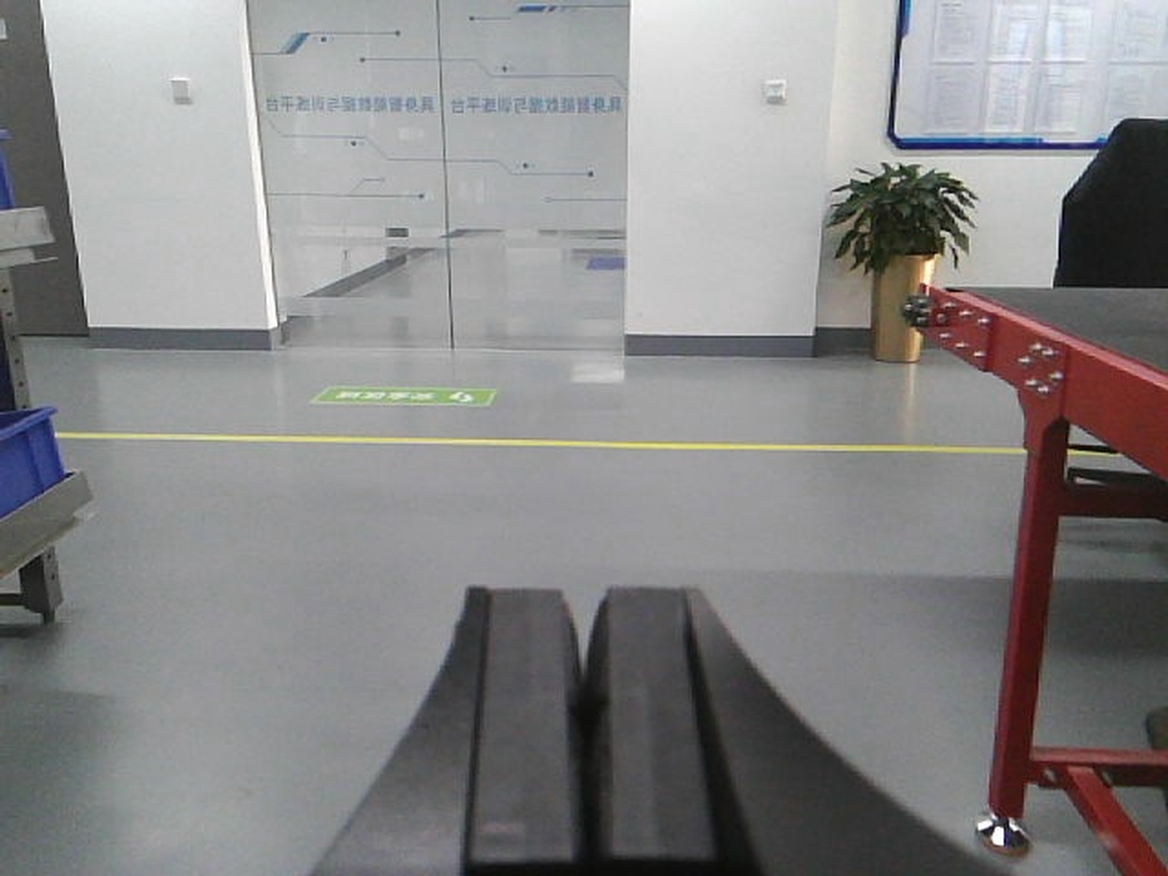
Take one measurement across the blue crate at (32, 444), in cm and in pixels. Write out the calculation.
True size ≈ 16.6 cm
Endpoints: (32, 409), (32, 497)
Size in pixels = 497 − 409 = 88 px
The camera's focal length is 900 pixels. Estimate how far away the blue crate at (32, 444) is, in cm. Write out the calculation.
Depth = focal length × true size / size in pixels = 900 × 16.6 / 88 = 169.8 cm
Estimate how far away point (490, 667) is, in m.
0.098
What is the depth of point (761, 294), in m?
4.344
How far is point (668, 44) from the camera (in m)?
4.089
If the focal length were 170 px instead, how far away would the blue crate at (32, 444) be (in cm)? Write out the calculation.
Depth = focal length × true size / size in pixels = 170 × 16.6 / 88 = 32.1 cm
